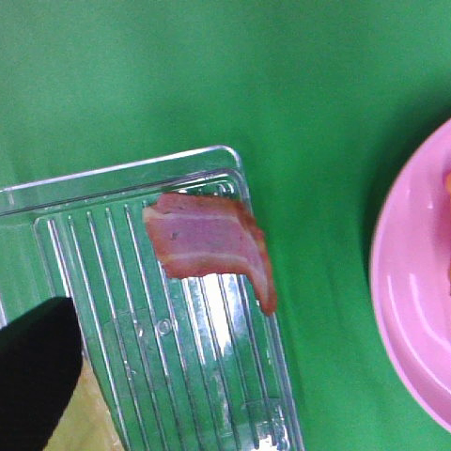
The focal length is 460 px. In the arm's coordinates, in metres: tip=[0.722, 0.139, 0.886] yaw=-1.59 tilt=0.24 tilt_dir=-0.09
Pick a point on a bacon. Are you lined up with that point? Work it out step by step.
Bacon: pixel (201, 235)
Going straight down, the gripper lands at: (258, 229)
Error right in the image ≈ -0.033 m
Error up in the image ≈ -0.005 m
Image right, in the arm's axes = (cos(yaw), sin(yaw)) = (cos(-1.59), sin(-1.59)) = (-0.019, -1.000)
Image up, in the arm's axes = (-sin(yaw), cos(yaw)) = (1.000, -0.019)
Move = error right × image right + error up × image up = -0.033 × (-0.019, -1.000) + (-0.005) × (1.000, -0.019) = (-0.004, 0.033) m
New position = tip + move = (0.722, 0.139) + (-0.004, 0.033) = (0.718, 0.172) m
Distance to move = √((-0.004)² + 0.033²) = 0.033 m
Lined up (within 0.02 m)? 0.033 ≥ 0.02, so no
